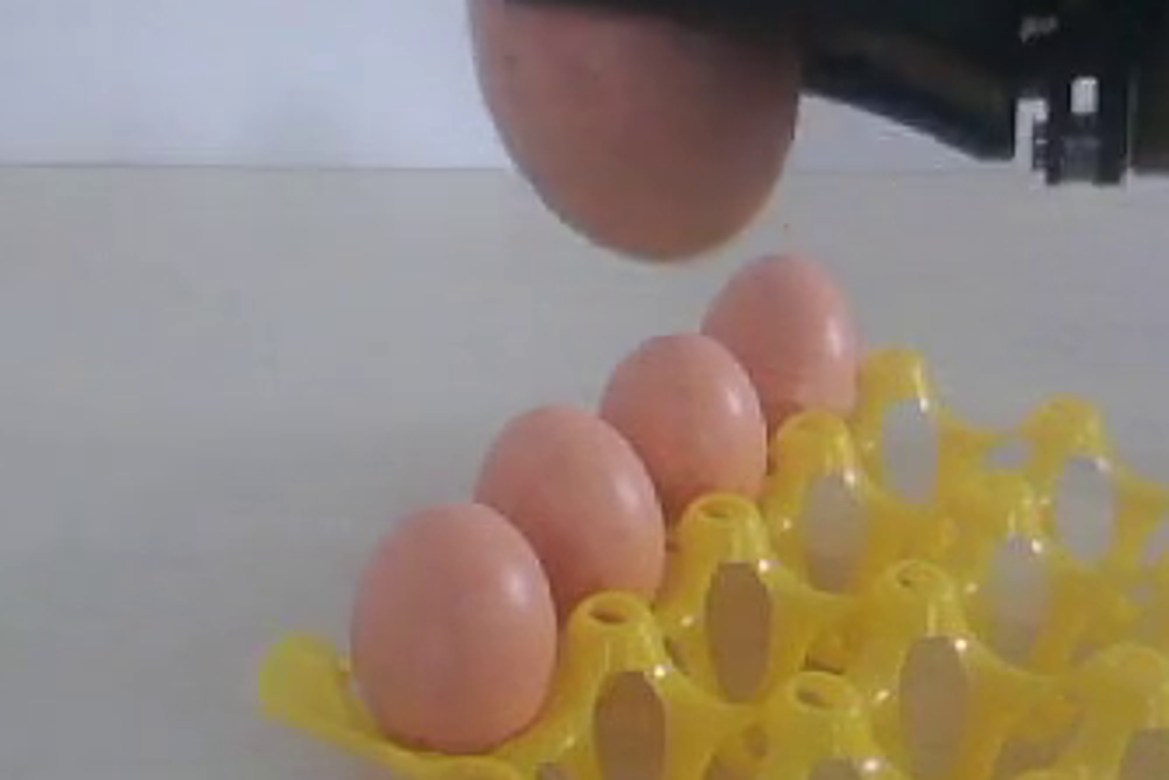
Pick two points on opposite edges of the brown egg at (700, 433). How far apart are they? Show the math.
True size ≈ 3.3 cm
Edges: (645, 348), (738, 492)
Apparent size = √((738 - 645)² + (492 - 348)²) = 171 px
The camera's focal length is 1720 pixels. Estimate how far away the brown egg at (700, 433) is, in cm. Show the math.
Depth = focal length · true size / apparent size = 1720 · 3.3 / 171 = 33.2 cm
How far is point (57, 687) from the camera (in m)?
0.34
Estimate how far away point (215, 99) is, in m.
0.57
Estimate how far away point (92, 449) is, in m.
0.42
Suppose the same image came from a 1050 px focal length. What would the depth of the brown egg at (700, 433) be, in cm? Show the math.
Depth = focal length · true size / apparent size = 1050 · 3.3 / 171 = 20.3 cm
